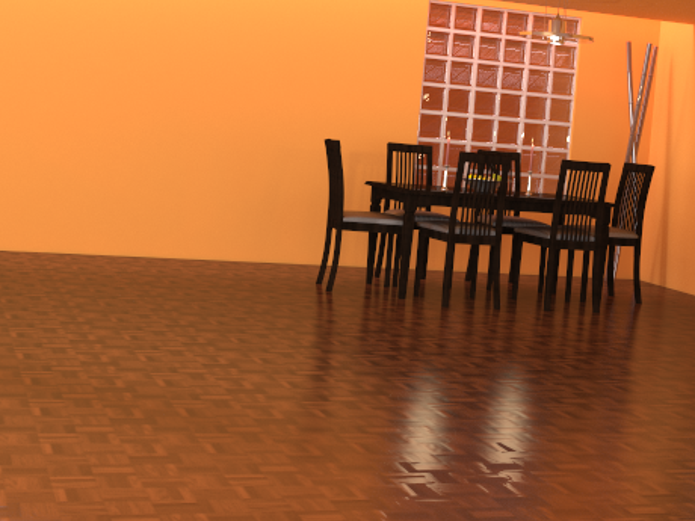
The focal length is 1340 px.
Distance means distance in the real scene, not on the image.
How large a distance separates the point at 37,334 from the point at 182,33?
125 inches

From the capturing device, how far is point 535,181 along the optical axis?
344 inches

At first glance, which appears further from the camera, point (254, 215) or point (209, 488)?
point (254, 215)

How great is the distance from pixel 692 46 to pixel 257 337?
13.9 ft

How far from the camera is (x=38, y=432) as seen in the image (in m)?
3.72

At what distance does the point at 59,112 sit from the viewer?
7796 millimetres

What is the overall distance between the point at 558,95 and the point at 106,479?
5.94 m

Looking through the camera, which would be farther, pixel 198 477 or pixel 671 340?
pixel 671 340

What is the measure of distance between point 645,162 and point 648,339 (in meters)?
2.88

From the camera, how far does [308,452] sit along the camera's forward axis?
3.72m

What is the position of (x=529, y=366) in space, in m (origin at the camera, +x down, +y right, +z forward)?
(0.42, 0.72, 5.32)

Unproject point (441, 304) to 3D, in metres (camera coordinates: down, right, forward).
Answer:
(0.22, 0.48, 6.87)

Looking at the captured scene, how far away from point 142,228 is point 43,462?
4665 mm

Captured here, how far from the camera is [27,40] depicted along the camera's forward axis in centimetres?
770

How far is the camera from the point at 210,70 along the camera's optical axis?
8011mm

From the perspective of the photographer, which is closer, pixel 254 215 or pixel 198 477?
pixel 198 477

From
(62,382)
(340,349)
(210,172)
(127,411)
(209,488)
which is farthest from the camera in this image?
(210,172)

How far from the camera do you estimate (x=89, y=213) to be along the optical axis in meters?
7.92

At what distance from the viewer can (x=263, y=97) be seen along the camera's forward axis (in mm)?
8127

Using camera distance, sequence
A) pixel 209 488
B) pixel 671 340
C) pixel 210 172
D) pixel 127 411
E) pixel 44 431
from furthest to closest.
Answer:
pixel 210 172
pixel 671 340
pixel 127 411
pixel 44 431
pixel 209 488

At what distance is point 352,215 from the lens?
23.4 ft

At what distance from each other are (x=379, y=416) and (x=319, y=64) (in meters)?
4.32

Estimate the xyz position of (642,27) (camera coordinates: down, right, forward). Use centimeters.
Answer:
(-156, 198, 879)
